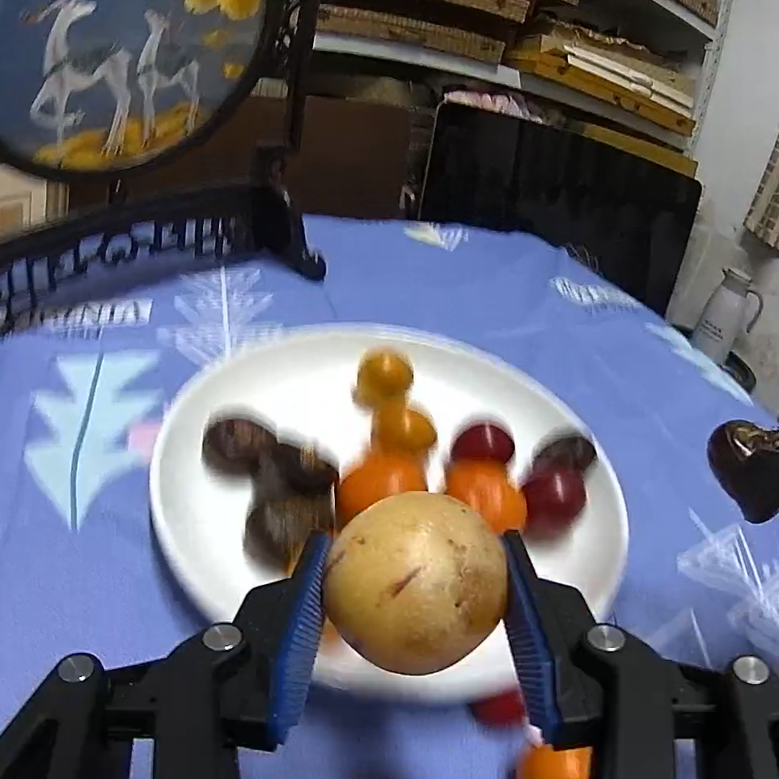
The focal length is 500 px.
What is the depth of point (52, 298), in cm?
34.0
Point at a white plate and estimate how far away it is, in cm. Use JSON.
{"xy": [226, 391], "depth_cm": 28.1}
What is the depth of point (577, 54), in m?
1.050
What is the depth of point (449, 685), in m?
0.164
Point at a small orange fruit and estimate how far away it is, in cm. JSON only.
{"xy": [549, 774], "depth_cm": 14.6}
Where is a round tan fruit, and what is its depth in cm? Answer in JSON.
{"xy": [417, 586], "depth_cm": 9.3}
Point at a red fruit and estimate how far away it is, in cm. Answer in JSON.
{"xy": [500, 706], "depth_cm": 17.7}
